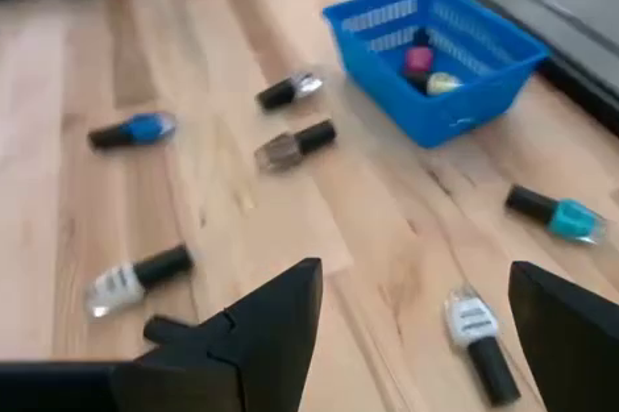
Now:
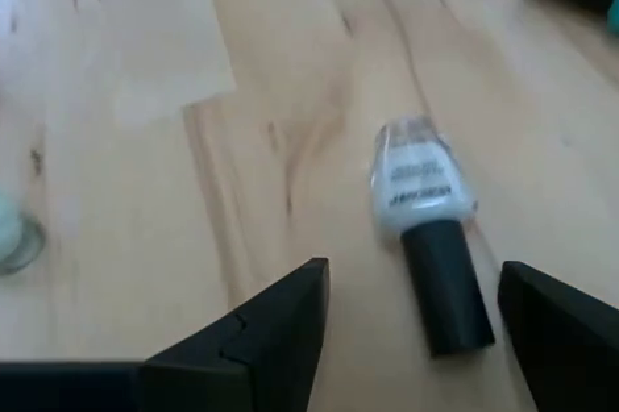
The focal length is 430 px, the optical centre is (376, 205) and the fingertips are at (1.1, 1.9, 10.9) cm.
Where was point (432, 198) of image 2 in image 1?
[482, 326]
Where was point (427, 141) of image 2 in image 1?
[473, 297]
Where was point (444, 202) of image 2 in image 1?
[488, 328]
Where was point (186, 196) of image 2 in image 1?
[339, 329]
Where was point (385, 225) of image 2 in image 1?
[459, 341]
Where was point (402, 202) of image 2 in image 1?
[468, 329]
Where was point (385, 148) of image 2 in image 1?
[452, 301]
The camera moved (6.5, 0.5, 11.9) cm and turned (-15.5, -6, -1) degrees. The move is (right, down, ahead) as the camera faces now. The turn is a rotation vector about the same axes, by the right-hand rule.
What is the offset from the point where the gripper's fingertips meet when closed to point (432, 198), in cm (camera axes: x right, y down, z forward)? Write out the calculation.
Same point in image 1: (482, 326)
Lens distortion: small
Corrected for the turn = (482, 326) rotated by (15.5, 6, 1) degrees = (525, 211)
Disparity in x = 525 − 432 = 93 px
Pixels from centre = 525 − 376 = 149 px
Depth = (focal length × move right − pixels from centre × move ahead) / disparity = (430 × 6.5 − 149 × 11.9) / 93 = (2795 − 1773.1) / 93 = 1021.9 / 93 = 11.0 cm
Right of the camera = (x − centre x) × depth / focal length = (432 − 376) × 11.0 / 430 = 1.4 cm
Down from the camera = (y − centre y) × depth / focal length = (198 − 205) × 11.0 / 430 = -0.2 cm
From the fingertips = (right, down, depth) − fingertips = (1.4, -0.2, 11.0) − (1.1, 1.9, 10.9) = (0.3, -2.1, 0.1) cm
Between the fingers? no
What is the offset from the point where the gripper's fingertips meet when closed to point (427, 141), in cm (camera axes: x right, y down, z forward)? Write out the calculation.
Same point in image 1: (473, 297)
Lens distortion: small
Corrected for the turn = (473, 297) rotated by (15.5, 6, 1) degrees = (519, 182)
Disparity in x = 519 − 427 = 92 px
Pixels from centre = 519 − 376 = 143 px
Depth = (focal length × move right − pixels from centre × move ahead) / disparity = (430 × 6.5 − 143 × 11.9) / 92 = (2795 − 1701.7) / 92 = 1093.3 / 92 = 11.9 cm
Right of the camera = (x − centre x) × depth / focal length = (427 − 376) × 11.9 / 430 = 1.4 cm
Down from the camera = (y − centre y) × depth / focal length = (141 − 205) × 11.9 / 430 = -1.8 cm
From the fingertips = (right, down, depth) − fingertips = (1.4, -1.8, 11.9) − (1.1, 1.9, 10.9) = (0.3, -3.7, 1.0) cm
Between the fingers? no
